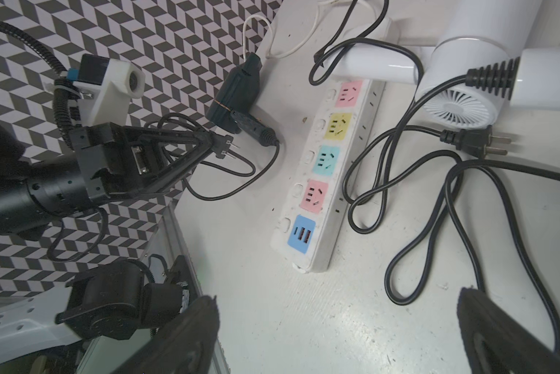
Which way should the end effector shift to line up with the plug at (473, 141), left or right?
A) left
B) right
B
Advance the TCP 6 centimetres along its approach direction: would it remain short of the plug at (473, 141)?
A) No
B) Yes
B
